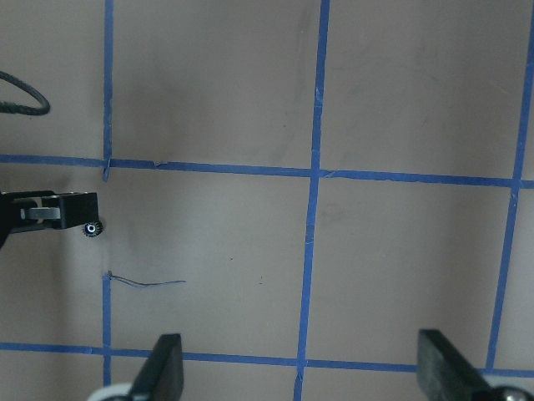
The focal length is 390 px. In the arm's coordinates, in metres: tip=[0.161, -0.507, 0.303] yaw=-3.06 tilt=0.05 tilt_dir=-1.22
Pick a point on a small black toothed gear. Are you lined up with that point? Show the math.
Small black toothed gear: at (92, 233)
Going straight down, the gripper lands at: (283, 231)
Gap right in the image ≈ -0.228 m
Gap up in the image ≈ 0.005 m
Image right, in the arm's axes = (cos(yaw), sin(yaw)) = (cos(-3.06), sin(-3.06)) = (-0.997, -0.082)
Image up, in the arm's axes = (-sin(yaw), cos(yaw)) = (0.082, -0.997)
Move = gap right * image right + gap up * image up = -0.228 * (-0.997, -0.082) + 0.005 * (0.082, -0.997) = (0.228, 0.014) m
Goal = tip + move = (0.161, -0.507) + (0.228, 0.014) = (0.389, -0.493) m
Distance to move = sqrt(0.228^2 + 0.014^2) = 0.228 m
Lined up (within 0.02 m)? 0.228 >= 0.02, so no
